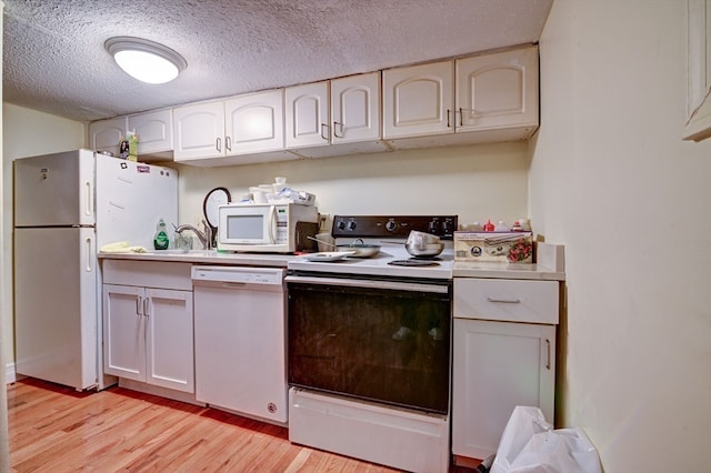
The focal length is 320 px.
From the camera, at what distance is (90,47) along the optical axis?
1.60 metres

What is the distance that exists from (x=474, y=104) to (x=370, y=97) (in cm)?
59

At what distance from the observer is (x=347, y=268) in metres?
1.45

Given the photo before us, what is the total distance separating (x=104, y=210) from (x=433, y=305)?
2242 millimetres

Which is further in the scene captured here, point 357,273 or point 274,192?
point 274,192

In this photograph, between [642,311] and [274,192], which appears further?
[274,192]

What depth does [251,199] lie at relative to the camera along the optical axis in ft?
7.54

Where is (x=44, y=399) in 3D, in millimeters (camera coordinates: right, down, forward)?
(-1989, 1042, 2018)

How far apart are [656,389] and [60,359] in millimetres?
3037

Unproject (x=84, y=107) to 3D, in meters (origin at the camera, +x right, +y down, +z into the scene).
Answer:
(-2.05, -0.98, 2.39)

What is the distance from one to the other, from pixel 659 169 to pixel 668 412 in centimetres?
46

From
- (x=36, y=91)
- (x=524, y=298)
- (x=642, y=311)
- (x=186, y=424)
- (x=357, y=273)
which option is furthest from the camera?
(x=36, y=91)

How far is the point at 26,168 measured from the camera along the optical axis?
2229 millimetres

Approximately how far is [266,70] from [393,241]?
1308 mm

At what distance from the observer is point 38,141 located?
243 centimetres

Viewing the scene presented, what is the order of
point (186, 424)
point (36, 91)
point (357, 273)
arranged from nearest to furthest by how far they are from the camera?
point (357, 273) < point (186, 424) < point (36, 91)

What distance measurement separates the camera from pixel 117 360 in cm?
210

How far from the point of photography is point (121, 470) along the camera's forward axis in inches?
55.4

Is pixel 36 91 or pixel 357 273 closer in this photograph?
pixel 357 273

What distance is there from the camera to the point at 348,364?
4.85 ft

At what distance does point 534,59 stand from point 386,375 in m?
1.68

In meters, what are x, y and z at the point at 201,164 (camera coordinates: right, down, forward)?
(-1.24, -0.58, 2.54)

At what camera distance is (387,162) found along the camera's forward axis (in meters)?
2.13
